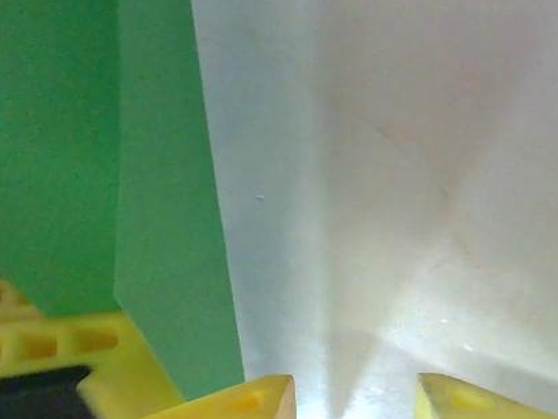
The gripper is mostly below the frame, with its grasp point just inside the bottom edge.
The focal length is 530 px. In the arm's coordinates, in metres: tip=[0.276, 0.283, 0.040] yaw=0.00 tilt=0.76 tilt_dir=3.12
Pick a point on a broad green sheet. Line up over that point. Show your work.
Broad green sheet: pixel (67, 162)
Spot straight below the gripper: (450, 326)
Error right in the picture ≈ -0.068 m
Error up in the picture ≈ 0.032 m
Picture right, in the arm's axes = (cos(yaw), sin(yaw)) = (cos(0.00), sin(0.00)) = (1.000, 0.000)
Picture up, in the arm's axes = (-sin(yaw), cos(yaw)) = (0.000, 1.000)
Move = error right × picture right + error up × picture up = -0.068 × (1.000, 0.000) + 0.032 × (0.000, 1.000) = (-0.068, 0.032) m
Goal = tip + move = (0.276, 0.283) + (-0.068, 0.032) = (0.208, 0.315) m
Length of the move = √((-0.068)² + 0.032²) = 0.075 m
Lined up before the move (within 0.02 m)? 0.075 ≥ 0.02, so no
